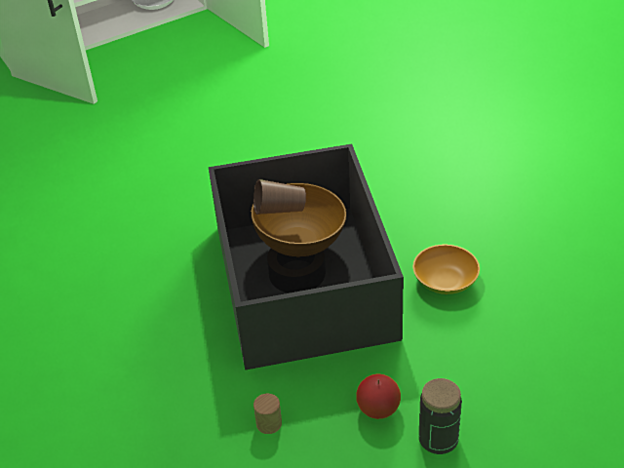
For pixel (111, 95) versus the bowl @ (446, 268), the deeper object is pixel (111, 95).
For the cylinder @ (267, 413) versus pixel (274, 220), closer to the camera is the cylinder @ (267, 413).
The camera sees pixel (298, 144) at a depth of 230 cm.
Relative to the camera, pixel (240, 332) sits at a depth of 173 cm.
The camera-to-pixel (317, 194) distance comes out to 200 cm.
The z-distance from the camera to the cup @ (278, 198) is 189 cm.
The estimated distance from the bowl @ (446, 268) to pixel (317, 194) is 30 cm.
